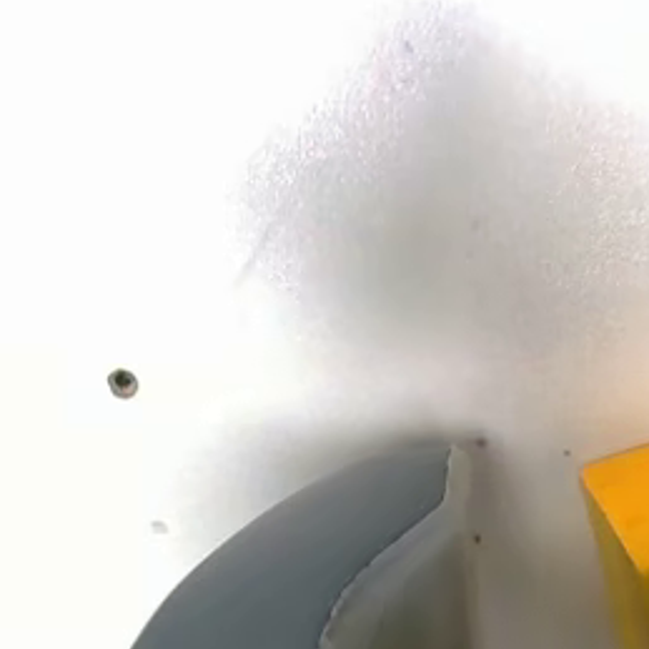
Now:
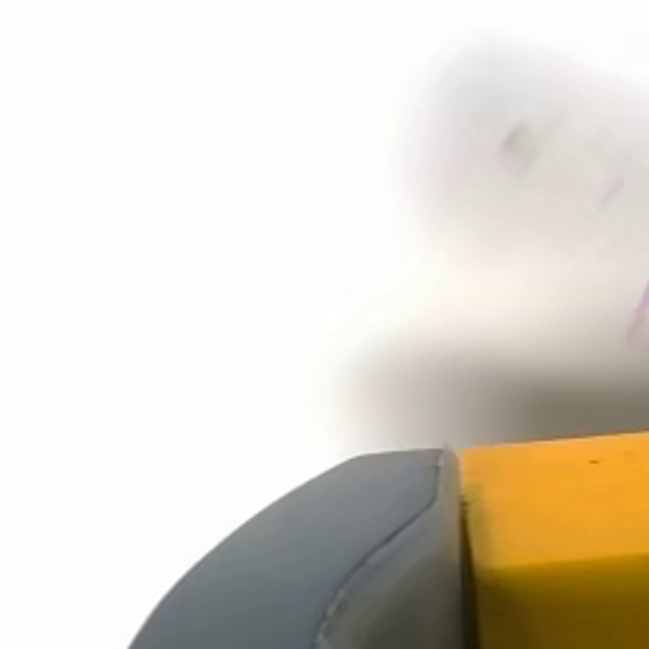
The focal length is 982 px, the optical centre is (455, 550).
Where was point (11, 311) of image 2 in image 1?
out of view
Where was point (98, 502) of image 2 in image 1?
out of view
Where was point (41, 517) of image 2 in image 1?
out of view
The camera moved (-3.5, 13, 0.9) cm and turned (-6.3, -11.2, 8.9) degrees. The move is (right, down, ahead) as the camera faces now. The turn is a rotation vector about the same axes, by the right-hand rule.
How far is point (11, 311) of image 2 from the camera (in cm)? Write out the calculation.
Match in image 1: out of view, so can't triangulate
Estimated depth ~ 20.9 cm
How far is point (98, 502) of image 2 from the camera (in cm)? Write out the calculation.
Match in image 1: out of view, so can't triangulate
Estimated depth ~ 23.2 cm
